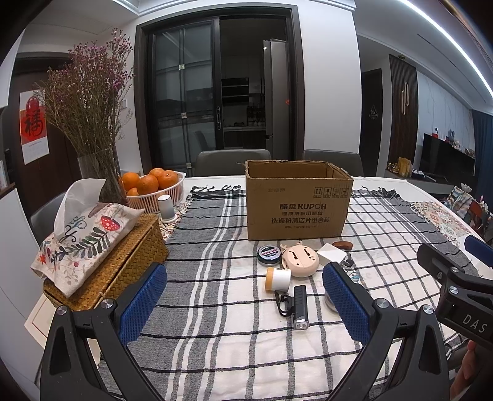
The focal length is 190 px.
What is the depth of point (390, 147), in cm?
217.6
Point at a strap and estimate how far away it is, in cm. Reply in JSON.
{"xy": [282, 304], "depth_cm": 27.7}
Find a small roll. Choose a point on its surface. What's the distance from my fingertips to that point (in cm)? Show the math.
Where the fingertips would meet: at (244, 259), depth ≈ 13.1 cm
Small roll: at (278, 279), depth ≈ 28.5 cm
Ahead = object depth − fingertip depth = 28.5 − 13.1 = 15.4 cm
Right of the fingertips ≈ 5.5 cm
Down from the fingertips ≈ 7.7 cm
Total distance = √(ahead² + right² + down²) = √(15.4² + 5.5² + 7.7²) = 18.1 cm
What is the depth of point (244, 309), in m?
0.273
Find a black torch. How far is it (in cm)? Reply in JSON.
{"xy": [299, 307], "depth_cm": 24.2}
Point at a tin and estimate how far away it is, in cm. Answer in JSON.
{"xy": [269, 255], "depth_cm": 36.0}
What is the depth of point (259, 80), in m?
3.014
